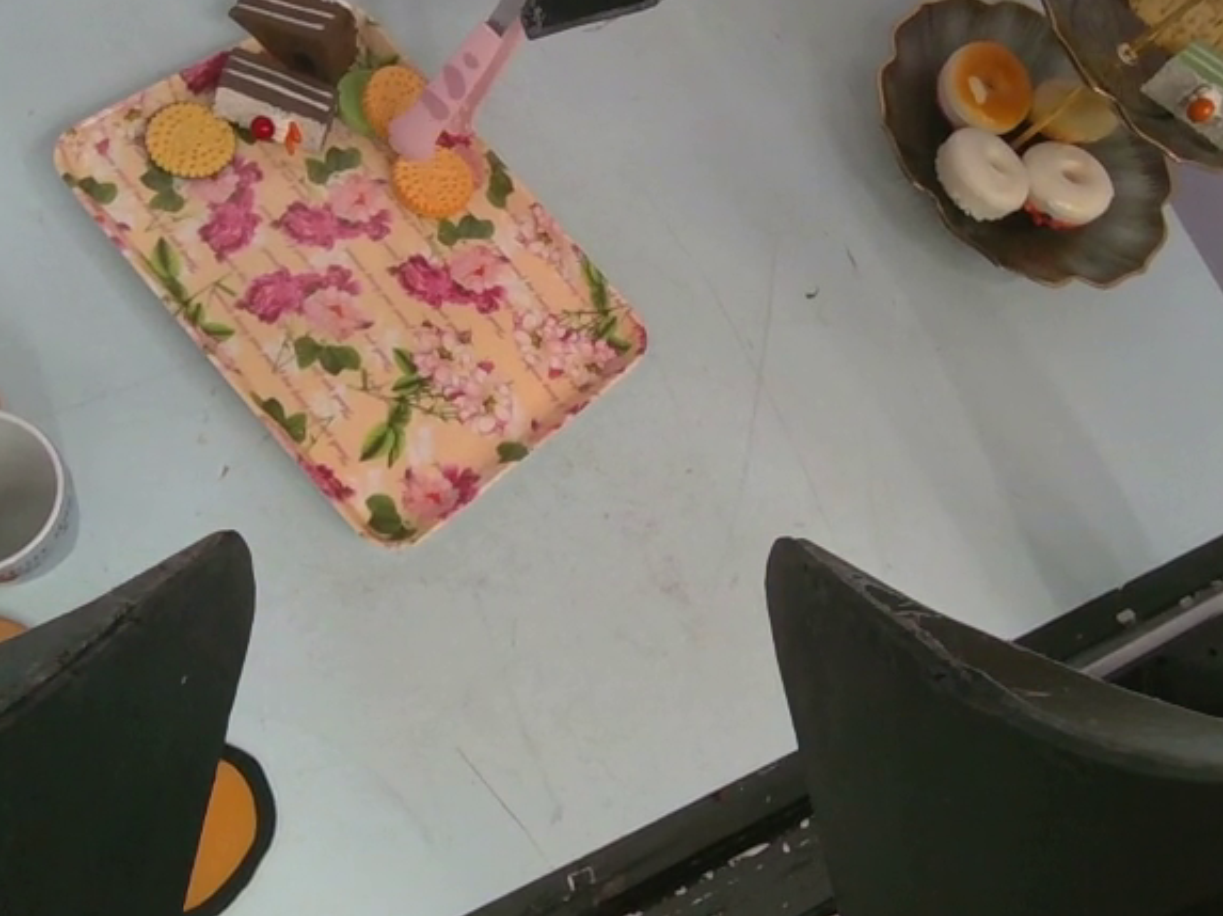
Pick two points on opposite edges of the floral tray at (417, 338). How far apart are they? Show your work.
Physical size ~ 29.5 cm
Edges: (196, 67), (524, 458)
Size in pixels = sqrt((524 - 196)**2 + (458 - 67)**2) = 510 px
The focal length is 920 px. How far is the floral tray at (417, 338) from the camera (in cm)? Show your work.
Distance from the camera = focal length * physical size / size in pixels = 920 * 29.5 / 510 = 53.2 cm
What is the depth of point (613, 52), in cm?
63.0
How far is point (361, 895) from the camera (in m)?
0.432
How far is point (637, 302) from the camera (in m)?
0.572
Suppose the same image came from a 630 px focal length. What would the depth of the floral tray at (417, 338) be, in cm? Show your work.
Distance from the camera = focal length * physical size / size in pixels = 630 * 29.5 / 510 = 36.4 cm
